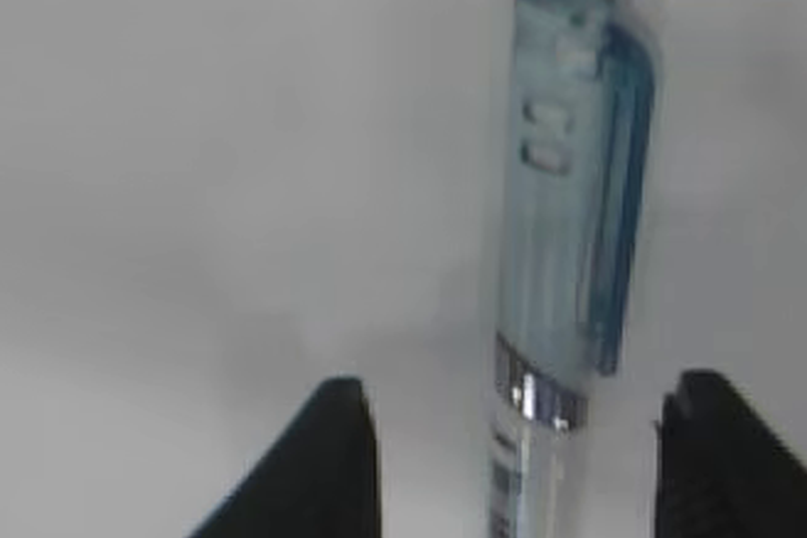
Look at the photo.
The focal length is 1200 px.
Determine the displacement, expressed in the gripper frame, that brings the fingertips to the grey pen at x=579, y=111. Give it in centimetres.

Right by 0.8 centimeters, up by 2.4 centimeters, forward by 1.9 centimeters

